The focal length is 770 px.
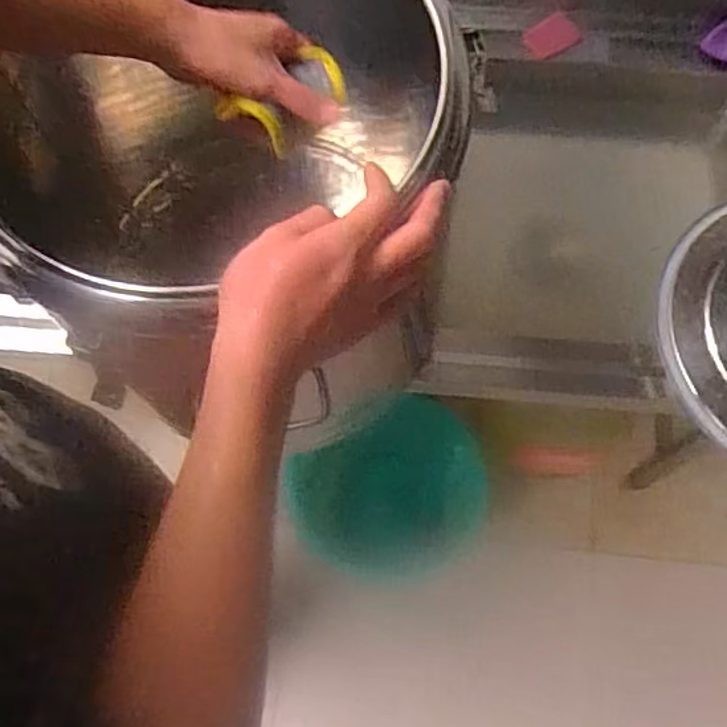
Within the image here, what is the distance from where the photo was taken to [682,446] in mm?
1326

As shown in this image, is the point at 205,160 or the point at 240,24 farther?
the point at 205,160

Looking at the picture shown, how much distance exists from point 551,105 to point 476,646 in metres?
1.071

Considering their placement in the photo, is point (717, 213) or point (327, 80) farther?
point (717, 213)

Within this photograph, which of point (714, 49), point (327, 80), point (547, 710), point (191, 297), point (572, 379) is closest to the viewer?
point (191, 297)

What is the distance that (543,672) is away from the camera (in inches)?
61.38

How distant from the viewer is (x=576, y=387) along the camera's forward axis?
2.860 ft

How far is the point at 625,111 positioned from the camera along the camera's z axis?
1085 millimetres

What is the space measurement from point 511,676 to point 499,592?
15.8 centimetres

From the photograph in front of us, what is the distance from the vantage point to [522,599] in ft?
5.250

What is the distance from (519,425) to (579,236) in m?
0.393

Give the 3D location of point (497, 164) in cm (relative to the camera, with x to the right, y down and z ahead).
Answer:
(19.7, -29.3, 111.8)

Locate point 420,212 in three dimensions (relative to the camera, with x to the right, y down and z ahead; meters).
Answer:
(0.037, -0.098, 0.494)

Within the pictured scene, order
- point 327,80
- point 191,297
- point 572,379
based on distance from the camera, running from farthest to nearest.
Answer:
point 572,379, point 327,80, point 191,297

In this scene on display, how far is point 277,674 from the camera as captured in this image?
1574 millimetres

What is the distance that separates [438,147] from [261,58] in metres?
0.154

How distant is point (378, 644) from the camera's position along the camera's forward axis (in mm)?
1604

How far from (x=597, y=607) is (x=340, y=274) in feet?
4.368

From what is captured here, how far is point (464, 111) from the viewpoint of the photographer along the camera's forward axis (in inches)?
21.21

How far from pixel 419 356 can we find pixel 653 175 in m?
0.499

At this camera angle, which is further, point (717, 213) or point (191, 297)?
point (717, 213)

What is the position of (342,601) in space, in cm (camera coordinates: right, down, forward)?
(-4.3, 49.5, 163.4)

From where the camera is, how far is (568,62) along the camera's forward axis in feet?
3.479
